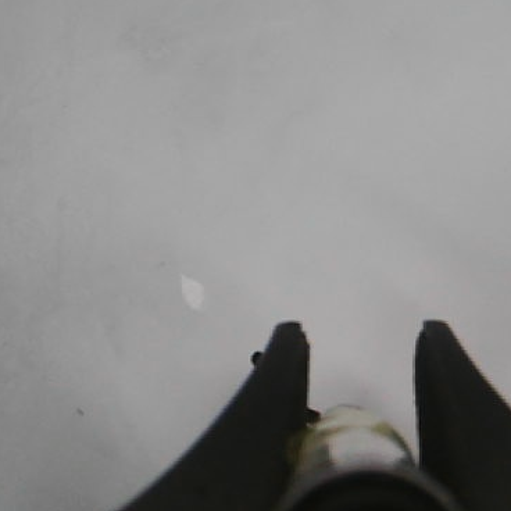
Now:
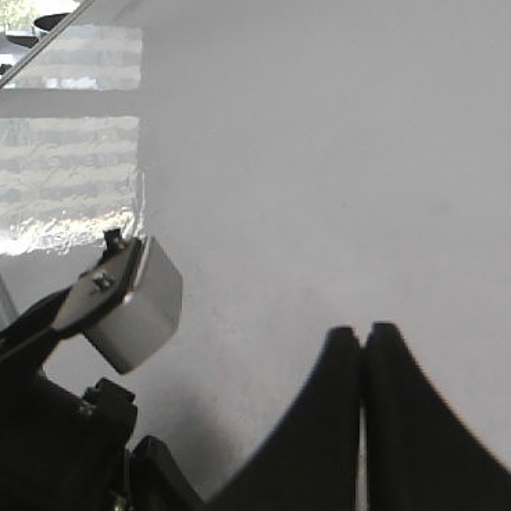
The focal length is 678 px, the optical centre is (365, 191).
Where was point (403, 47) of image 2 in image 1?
out of view
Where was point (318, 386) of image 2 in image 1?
on the gripper
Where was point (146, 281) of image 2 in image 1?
moved
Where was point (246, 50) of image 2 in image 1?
out of view
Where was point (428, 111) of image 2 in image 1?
out of view
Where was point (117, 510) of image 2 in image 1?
out of view
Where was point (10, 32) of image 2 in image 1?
out of view
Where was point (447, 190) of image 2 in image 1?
out of view
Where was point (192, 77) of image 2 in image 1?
out of view
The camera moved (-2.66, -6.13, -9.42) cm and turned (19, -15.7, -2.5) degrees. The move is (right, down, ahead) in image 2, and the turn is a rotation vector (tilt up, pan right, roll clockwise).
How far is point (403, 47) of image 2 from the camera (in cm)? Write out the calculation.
Same point in image 1: out of view, so can't triangulate
Estimated depth ~ 47.5 cm
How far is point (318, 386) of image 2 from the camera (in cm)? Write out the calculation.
Same point in image 1: it moves with the camera, so can't triangulate
Estimated depth ~ 9.0 cm
